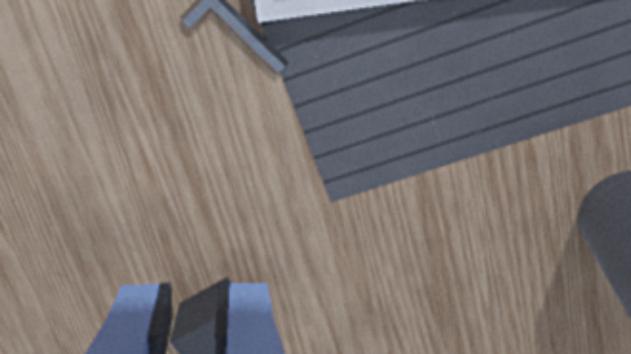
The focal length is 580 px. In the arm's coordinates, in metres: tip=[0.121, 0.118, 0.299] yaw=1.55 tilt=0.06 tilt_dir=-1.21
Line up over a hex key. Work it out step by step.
Hex key: pixel (234, 25)
Spot straight below the gripper: (251, 43)
Error right in the picture ≈ -0.009 m
Error up in the picture ≈ 0.009 m
Picture right, in the arm's axes = (cos(yaw), sin(yaw)) = (cos(1.55), sin(1.55)) = (0.021, 1.000)
Picture up, in the arm's axes = (-sin(yaw), cos(yaw)) = (-1.000, 0.021)
Move = error right × picture right + error up × picture up = -0.009 × (0.021, 1.000) + 0.009 × (-1.000, 0.021) = (-0.009, -0.009) m
Goal = tip + move = (0.121, 0.118) + (-0.009, -0.009) = (0.112, 0.109) m
Length of the move = √((-0.009)² + (-0.009)²) = 0.013 m
Already lined up (within 0.02 m)? 0.013 < 0.02, so yes
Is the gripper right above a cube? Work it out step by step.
Cube: pixel (197, 331)
Spot straight below the gripper: (251, 43)
Error right in the picture ≈ -0.030 m
Error up in the picture ≈ -0.159 m
Picture right, in the arm's axes = (cos(yaw), sin(yaw)) = (cos(1.55), sin(1.55)) = (0.021, 1.000)
Picture up, in the arm's axes = (-sin(yaw), cos(yaw)) = (-1.000, 0.021)
Move = error right × picture right + error up × picture up = -0.030 × (0.021, 1.000) + (-0.159) × (-1.000, 0.021) = (0.158, -0.033) m
Goal = tip + move = (0.121, 0.118) + (0.158, -0.033) = (0.279, 0.085) m
Length of the move = √(0.158² + (-0.033)²) = 0.161 m
Lined up (within 0.02 m)? 0.161 ≥ 0.02, so no
